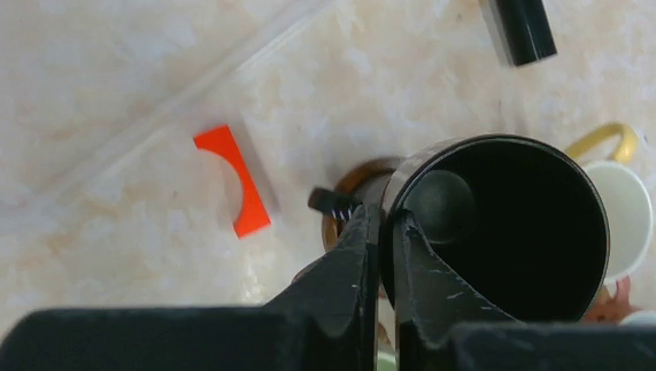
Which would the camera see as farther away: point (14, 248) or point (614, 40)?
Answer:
point (614, 40)
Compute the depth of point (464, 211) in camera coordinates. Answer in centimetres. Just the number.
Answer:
20
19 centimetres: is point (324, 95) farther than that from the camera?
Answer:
yes
